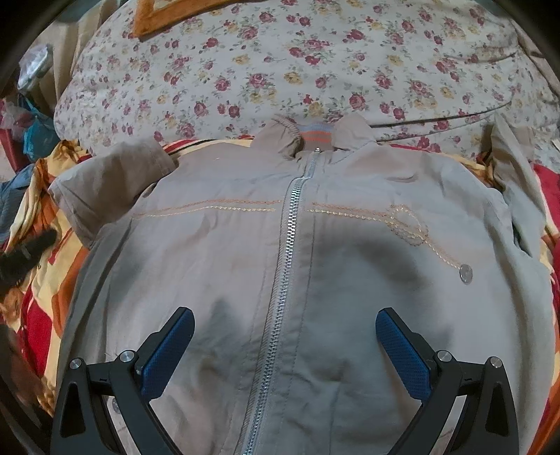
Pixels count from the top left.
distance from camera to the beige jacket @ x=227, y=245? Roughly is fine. About 158 millimeters from the camera.
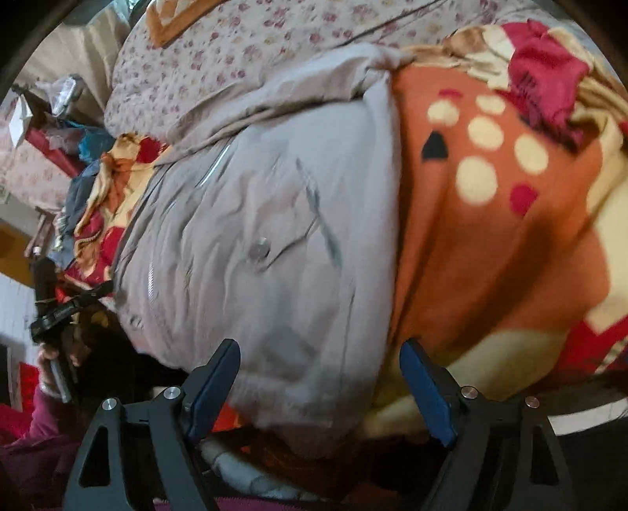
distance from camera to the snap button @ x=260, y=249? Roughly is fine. About 160 millimeters from the camera.
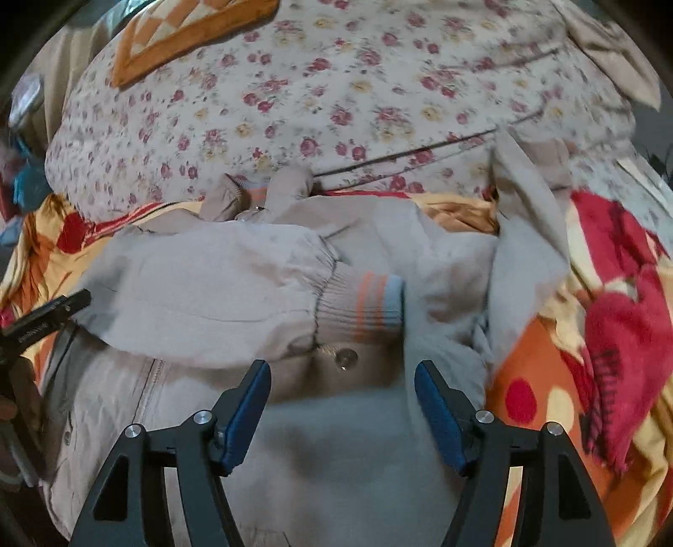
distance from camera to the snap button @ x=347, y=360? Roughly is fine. About 154 millimeters from the camera.
